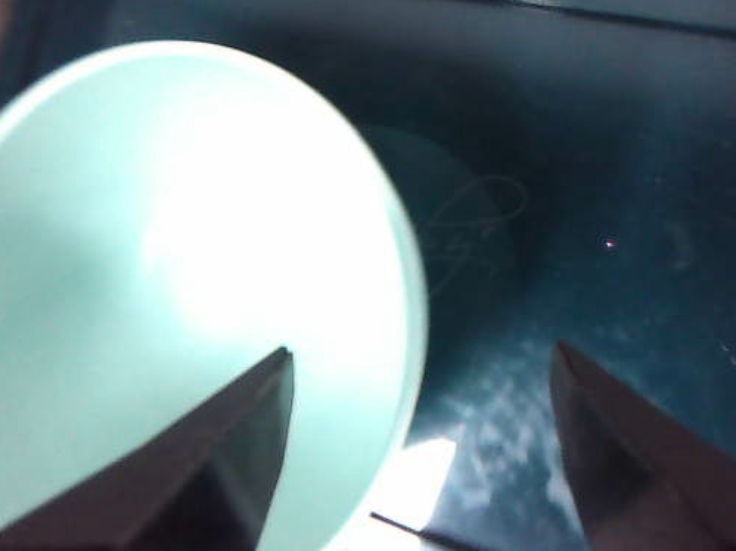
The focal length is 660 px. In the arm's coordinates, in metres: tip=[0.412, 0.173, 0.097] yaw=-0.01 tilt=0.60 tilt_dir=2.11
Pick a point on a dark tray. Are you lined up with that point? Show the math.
Dark tray: pixel (629, 161)
Spot straight below the gripper: (489, 346)
Offset right in the image ~ 0.036 m
Offset up in the image ~ 0.047 m
Image right, in the arm's axes = (cos(yaw), sin(yaw)) = (cos(-0.01), sin(-0.01)) = (1.000, -0.010)
Image up, in the arm's axes = (-sin(yaw), cos(yaw)) = (0.010, 1.000)
Move = offset right * image right + offset up * image up = 0.036 * (1.000, -0.010) + 0.047 * (0.010, 1.000) = (0.036, 0.047) m
New position = tip + move = (0.412, 0.173) + (0.036, 0.047) = (0.448, 0.220) m
Length of the move = sqrt(0.036**2 + 0.047**2) = 0.059 m
Lined up (within 0.02 m)? 0.059 >= 0.02, so no
